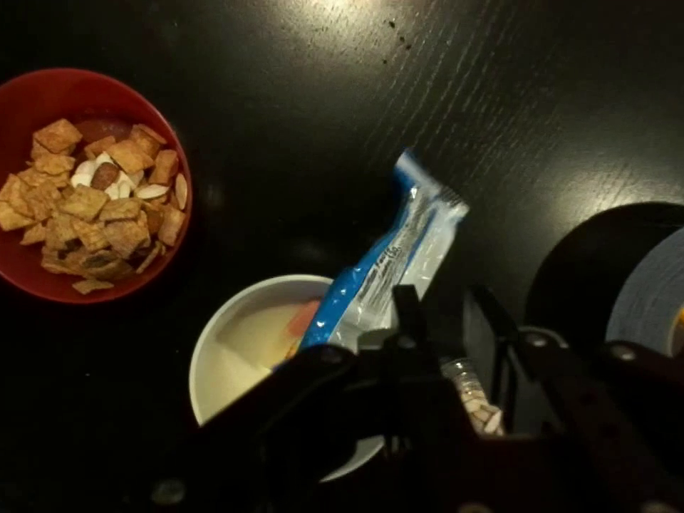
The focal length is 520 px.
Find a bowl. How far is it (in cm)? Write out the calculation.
Pixel: (76, 95)
Opposite edges: (71, 69), (71, 303)
Size in the image = 303 − 69 = 234 px
True size ≈ 11.9 cm
Distance = focal length × true size ÷ size in the image = 520 × 11.9 ÷ 234 = 26.4 cm
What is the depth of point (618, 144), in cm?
33.0
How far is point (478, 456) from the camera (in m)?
0.08
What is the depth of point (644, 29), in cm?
32.1
